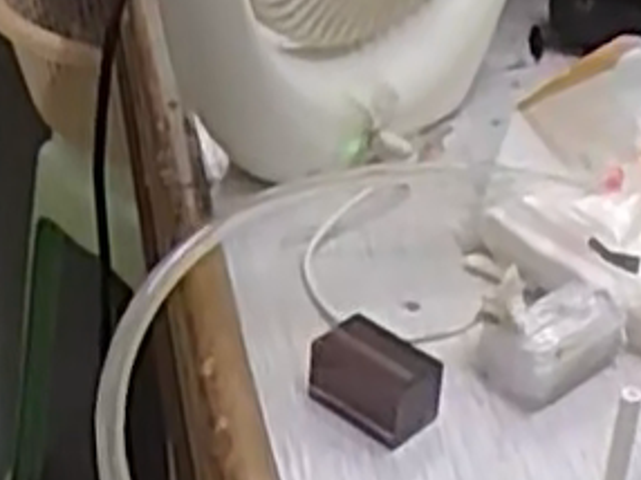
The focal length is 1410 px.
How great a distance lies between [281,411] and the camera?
474 millimetres

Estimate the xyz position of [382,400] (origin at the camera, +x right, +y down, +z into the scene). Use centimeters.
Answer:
(2.0, 5.2, 46.5)

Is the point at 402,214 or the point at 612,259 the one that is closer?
the point at 612,259

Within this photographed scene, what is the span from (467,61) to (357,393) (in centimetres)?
20.8

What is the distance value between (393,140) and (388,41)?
0.05 meters

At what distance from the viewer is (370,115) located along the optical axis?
1.895 ft

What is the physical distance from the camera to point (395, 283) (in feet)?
1.76

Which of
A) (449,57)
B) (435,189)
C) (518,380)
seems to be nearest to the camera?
(518,380)

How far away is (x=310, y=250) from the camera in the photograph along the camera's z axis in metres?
0.55

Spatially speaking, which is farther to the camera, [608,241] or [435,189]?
[435,189]

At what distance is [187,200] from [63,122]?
0.56m

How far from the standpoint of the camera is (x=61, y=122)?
110.7cm

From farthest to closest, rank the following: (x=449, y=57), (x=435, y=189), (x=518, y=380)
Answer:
1. (x=449, y=57)
2. (x=435, y=189)
3. (x=518, y=380)

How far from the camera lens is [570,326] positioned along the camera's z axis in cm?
47.8

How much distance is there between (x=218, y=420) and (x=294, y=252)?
110 millimetres

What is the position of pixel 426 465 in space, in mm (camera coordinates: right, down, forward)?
(34, 72, 462)

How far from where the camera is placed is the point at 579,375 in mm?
484

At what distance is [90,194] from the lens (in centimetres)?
115.3

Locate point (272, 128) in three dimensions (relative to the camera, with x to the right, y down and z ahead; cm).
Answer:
(-2.0, -4.6, 58.6)

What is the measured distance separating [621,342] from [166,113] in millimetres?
230

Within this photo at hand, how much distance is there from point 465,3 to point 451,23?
0.01m

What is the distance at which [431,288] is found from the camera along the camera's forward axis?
53.9cm

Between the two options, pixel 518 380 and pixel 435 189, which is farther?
pixel 435 189
